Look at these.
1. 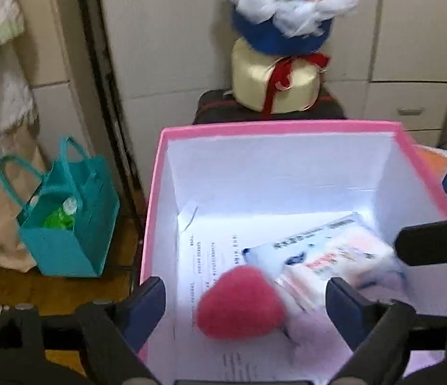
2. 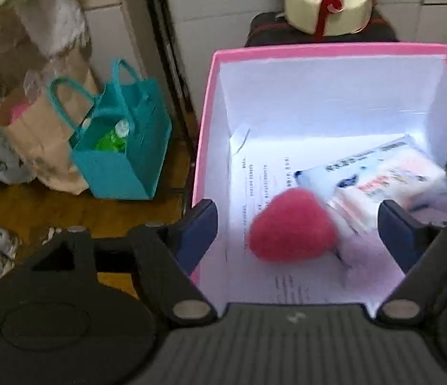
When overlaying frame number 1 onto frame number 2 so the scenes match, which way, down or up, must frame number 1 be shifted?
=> up
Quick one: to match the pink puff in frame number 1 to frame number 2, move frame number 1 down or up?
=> up
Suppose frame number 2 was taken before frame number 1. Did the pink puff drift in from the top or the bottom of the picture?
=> the top
